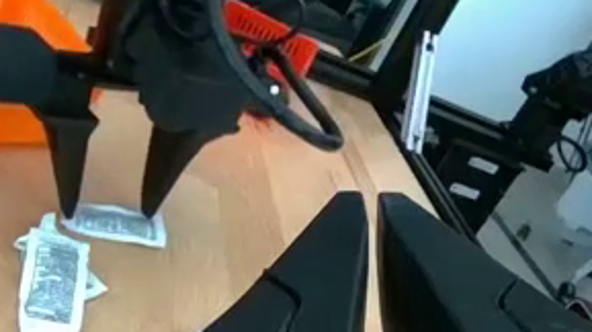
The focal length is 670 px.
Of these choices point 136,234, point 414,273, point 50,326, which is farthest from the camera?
point 136,234

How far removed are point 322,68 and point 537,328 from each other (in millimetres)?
789

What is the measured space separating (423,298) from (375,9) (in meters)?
0.806

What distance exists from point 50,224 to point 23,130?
7.6cm

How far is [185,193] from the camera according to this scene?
473mm

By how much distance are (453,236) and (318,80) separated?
768mm

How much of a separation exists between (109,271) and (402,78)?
53.2 centimetres

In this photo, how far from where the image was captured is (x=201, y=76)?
0.987 feet

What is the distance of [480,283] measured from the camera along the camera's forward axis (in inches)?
2.90

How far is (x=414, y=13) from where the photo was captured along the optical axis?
748 mm

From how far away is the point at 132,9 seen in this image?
12.19 inches

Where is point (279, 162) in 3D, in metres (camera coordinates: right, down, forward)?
(-0.015, -0.004, 0.589)

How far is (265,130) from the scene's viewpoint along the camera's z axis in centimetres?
63.6

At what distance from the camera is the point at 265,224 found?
48.7 cm

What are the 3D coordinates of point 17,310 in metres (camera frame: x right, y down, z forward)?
(-0.129, 0.066, 0.313)

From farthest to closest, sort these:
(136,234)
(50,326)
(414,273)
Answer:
1. (136,234)
2. (50,326)
3. (414,273)

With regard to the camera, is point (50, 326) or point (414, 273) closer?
point (414, 273)

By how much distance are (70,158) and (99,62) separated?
52 millimetres

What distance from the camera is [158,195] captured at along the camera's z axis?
0.386 m

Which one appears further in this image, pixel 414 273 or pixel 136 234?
pixel 136 234

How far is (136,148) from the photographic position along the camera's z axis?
1.607ft

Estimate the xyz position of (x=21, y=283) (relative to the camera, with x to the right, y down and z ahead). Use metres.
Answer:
(-0.133, 0.057, 0.327)
